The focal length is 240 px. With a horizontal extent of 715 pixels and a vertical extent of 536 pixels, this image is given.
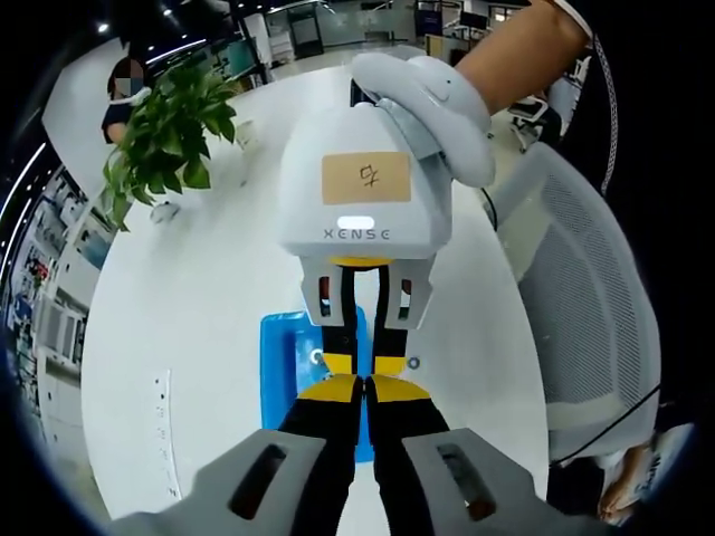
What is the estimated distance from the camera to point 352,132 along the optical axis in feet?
0.213

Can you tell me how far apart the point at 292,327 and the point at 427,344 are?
170mm

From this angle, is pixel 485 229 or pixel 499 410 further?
pixel 485 229

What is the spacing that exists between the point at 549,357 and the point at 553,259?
0.159 metres

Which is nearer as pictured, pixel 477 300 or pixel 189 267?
pixel 477 300

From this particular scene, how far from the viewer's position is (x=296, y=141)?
0.068m

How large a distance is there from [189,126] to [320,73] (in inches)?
45.57

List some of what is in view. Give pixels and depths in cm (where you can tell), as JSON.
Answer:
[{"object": "container", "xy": [284, 369], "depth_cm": 26.7}, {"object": "small ring", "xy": [413, 361]}]

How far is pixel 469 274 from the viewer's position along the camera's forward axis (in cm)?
31.2

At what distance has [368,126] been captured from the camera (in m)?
0.065

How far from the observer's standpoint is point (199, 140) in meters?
0.346

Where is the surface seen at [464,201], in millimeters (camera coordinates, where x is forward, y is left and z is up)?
(380, -181, 119)

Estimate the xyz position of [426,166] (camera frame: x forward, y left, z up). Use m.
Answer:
(0.073, -0.022, 0.035)

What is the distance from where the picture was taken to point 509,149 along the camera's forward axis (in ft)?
5.270

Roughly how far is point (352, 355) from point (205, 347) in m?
0.287

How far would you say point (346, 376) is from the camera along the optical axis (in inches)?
4.51

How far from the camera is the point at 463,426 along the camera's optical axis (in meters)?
0.215
